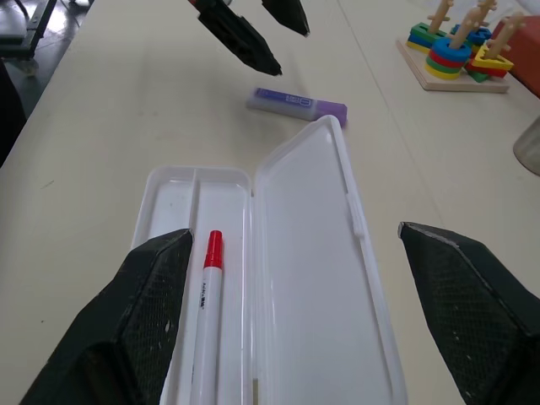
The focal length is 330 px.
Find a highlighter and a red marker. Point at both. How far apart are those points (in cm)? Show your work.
Highlighter: at (295, 102), depth ≈ 36.9 cm
Red marker: at (207, 295), depth ≈ 22.9 cm
Difference across the image ≈ 19.0 cm
Depth difference = 36.9 − 22.9 = 14.0 cm
Distance = √(difference across the image² + depth difference²) = √(19.0² + 14.0²) = 23.6 cm
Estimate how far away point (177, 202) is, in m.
0.280
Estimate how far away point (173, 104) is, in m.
0.365
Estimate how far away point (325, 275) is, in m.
0.191
